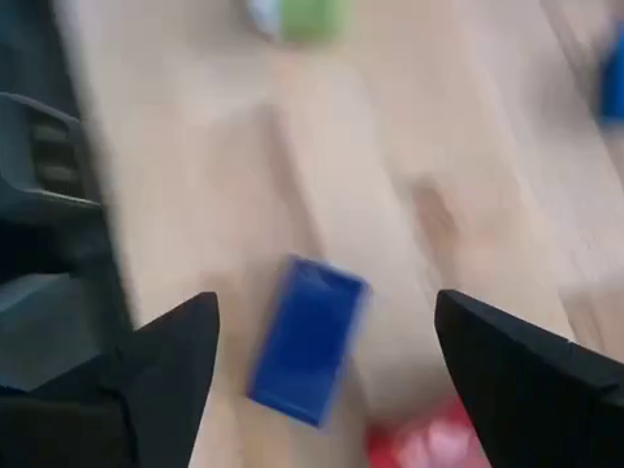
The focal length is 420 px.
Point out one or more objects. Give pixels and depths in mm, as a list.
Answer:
- blue block [308, 339]: 174 mm

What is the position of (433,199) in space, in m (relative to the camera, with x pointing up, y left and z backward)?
(0.015, -0.052, -0.183)

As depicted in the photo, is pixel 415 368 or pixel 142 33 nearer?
pixel 415 368

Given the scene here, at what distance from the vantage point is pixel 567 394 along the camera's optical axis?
0.213ft

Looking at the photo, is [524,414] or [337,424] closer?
[524,414]

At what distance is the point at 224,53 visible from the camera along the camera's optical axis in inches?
7.98

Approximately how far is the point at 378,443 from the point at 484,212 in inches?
4.20

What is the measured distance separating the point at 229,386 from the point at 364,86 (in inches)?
5.86

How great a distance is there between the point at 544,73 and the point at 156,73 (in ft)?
0.587

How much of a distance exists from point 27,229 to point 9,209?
0.086 feet

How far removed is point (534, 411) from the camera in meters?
0.072

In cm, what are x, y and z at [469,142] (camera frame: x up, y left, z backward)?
(3.9, -6.8, -18.3)

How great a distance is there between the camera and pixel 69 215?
18.2cm

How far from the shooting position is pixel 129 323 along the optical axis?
0.197 metres

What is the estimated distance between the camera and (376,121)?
7.46 inches

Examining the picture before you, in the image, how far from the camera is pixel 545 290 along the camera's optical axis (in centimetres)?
17.4

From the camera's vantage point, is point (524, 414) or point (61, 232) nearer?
point (524, 414)

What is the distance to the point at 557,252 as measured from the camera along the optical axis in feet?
0.573
